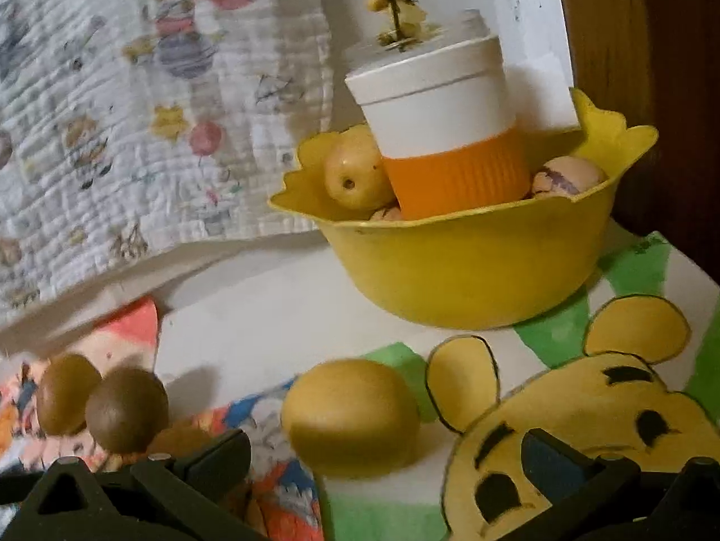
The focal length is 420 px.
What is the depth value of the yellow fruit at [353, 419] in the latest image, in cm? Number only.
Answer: 16.8
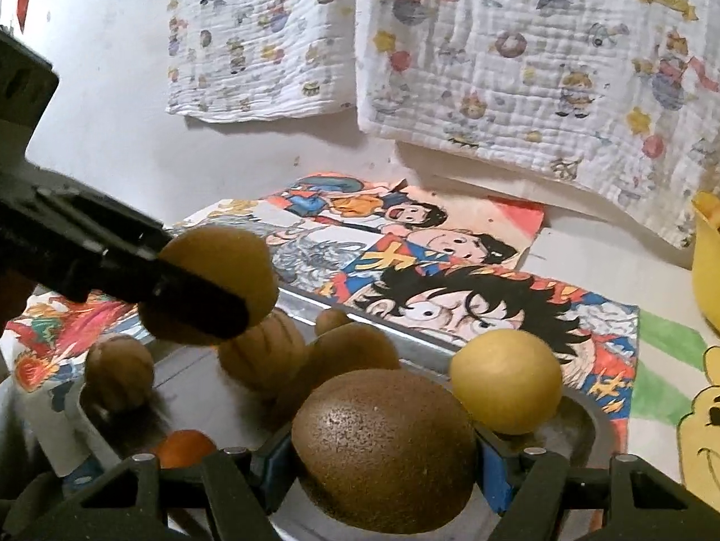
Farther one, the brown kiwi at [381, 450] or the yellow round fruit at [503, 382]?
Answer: yellow round fruit
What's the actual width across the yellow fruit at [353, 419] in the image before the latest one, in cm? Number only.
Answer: 6.3
